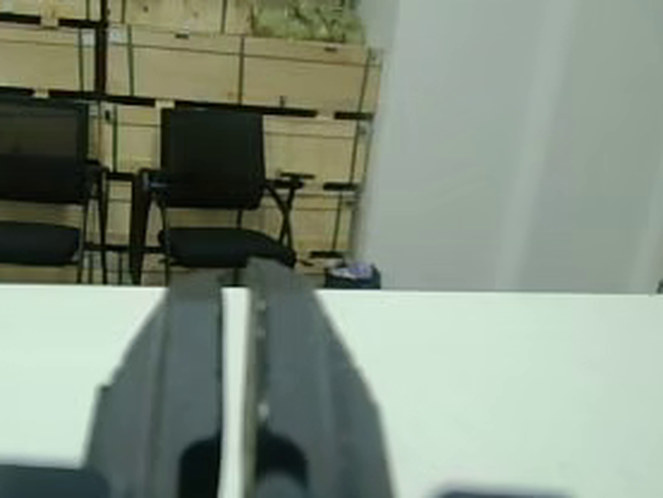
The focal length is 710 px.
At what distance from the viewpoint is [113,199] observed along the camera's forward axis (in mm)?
2675

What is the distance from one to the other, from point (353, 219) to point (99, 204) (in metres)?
1.025

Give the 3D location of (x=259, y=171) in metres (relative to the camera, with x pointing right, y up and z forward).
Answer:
(-0.272, 0.290, 2.706)

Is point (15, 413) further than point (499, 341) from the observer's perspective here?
No

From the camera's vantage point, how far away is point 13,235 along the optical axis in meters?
2.346

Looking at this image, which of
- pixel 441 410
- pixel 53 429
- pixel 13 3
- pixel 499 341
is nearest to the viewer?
pixel 53 429

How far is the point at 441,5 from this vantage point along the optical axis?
8.898ft

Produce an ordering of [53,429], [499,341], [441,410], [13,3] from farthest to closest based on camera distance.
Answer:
[13,3] > [499,341] > [441,410] > [53,429]

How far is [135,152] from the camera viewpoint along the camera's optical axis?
8.961 feet

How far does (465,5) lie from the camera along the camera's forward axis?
2.726 meters

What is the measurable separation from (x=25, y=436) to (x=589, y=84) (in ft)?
9.186

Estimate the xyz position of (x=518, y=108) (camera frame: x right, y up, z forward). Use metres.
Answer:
(0.668, 0.499, 2.818)

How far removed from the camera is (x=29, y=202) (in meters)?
2.509

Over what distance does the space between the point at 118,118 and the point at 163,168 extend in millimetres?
284

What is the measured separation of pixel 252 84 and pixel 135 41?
0.467 metres

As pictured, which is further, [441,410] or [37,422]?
[441,410]

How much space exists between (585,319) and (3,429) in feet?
1.857

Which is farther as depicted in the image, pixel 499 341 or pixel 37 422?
pixel 499 341

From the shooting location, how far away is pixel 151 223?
2.649 m

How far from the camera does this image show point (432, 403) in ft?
1.516

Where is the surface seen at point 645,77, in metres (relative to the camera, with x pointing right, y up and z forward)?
(1.111, 0.599, 2.855)

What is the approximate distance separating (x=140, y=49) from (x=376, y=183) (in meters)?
1.021

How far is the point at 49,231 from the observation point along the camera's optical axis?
96.69 inches
